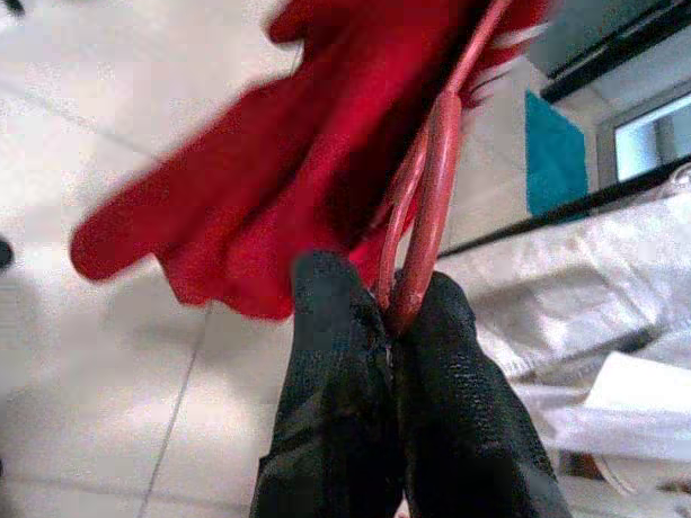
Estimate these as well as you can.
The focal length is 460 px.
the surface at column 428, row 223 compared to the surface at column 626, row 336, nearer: The surface at column 428, row 223
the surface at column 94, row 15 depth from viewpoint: 0.877 meters
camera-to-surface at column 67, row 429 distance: 0.677 meters
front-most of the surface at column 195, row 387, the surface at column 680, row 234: The surface at column 680, row 234
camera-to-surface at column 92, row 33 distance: 0.865 meters
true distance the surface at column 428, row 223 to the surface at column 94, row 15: 1.059 meters
